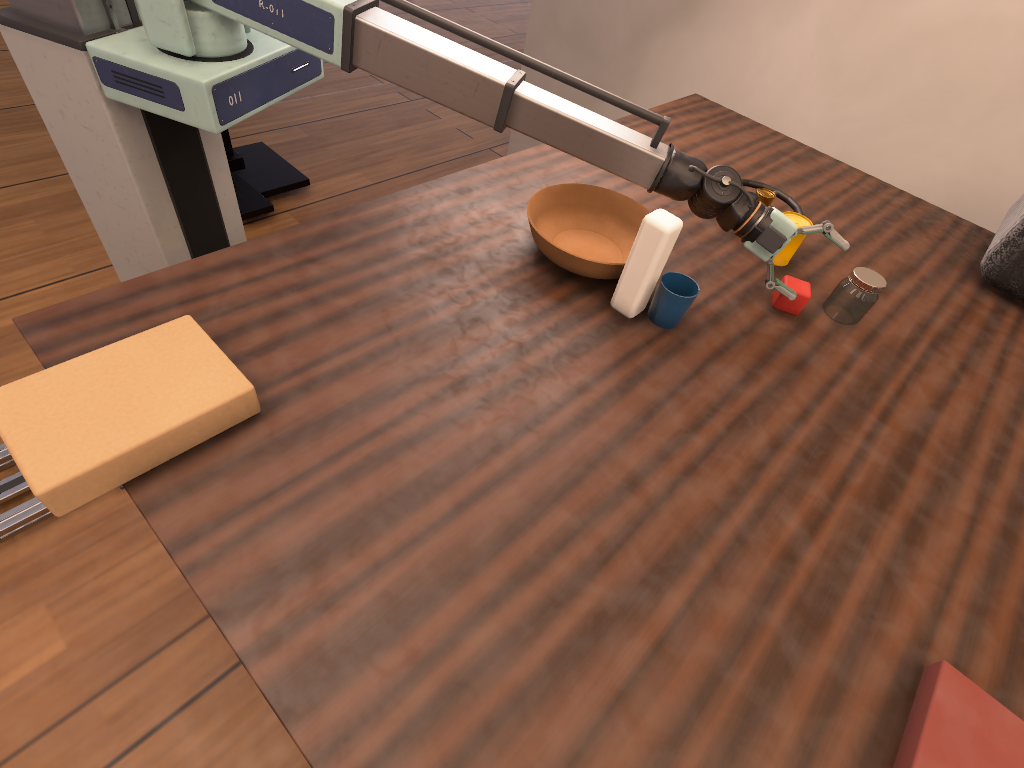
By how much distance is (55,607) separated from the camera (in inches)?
44.68

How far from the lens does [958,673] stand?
556 millimetres

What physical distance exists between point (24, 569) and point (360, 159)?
208.2cm

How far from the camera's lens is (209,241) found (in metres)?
1.34

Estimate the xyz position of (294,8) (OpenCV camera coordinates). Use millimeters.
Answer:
(-345, -595, 839)

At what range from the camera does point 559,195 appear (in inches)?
40.68

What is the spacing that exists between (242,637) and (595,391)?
0.52 m

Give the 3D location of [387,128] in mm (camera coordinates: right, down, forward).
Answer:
(-666, -1367, 2831)

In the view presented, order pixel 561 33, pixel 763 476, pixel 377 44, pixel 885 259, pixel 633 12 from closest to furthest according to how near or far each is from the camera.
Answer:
1. pixel 763 476
2. pixel 377 44
3. pixel 885 259
4. pixel 633 12
5. pixel 561 33

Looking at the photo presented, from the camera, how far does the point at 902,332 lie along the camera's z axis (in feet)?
3.32

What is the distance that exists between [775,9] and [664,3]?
41.0 cm

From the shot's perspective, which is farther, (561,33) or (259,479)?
(561,33)

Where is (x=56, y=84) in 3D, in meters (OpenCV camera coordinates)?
(-0.837, -0.550, 0.973)

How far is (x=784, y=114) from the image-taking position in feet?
6.08

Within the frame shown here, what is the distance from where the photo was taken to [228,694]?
1.08 metres

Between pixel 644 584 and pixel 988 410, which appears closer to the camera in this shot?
pixel 644 584

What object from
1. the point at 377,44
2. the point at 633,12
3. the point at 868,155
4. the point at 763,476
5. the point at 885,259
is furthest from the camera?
the point at 633,12

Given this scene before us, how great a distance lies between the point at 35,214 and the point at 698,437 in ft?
7.97

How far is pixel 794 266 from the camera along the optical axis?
43.65 inches

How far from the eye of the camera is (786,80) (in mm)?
1801

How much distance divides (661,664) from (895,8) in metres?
1.95

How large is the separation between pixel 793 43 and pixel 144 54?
1.85 meters
